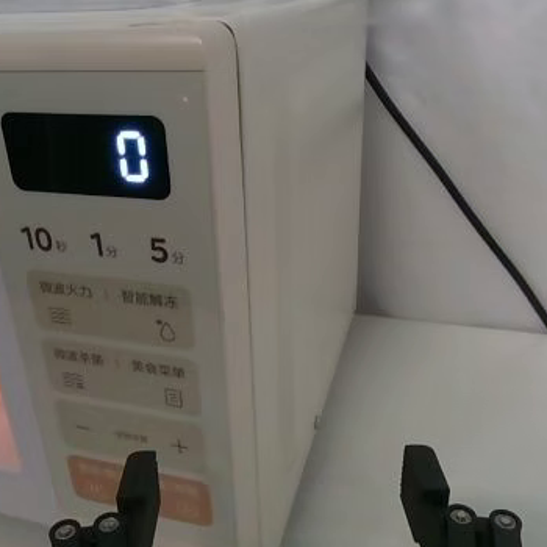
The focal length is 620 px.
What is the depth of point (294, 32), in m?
0.219
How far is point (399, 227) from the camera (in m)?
0.469
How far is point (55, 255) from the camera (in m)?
0.192
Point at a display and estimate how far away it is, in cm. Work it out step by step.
Position in the image: (86, 157)
Opposite edges: (84, 194), (87, 114)
Apparent span = √((87 - 84)² + (194 - 114)²) = 80 px
True span ≈ 2.3 cm
Depth = focal length × true span / apparent span = 620 × 2.3 / 80 = 17.8 cm
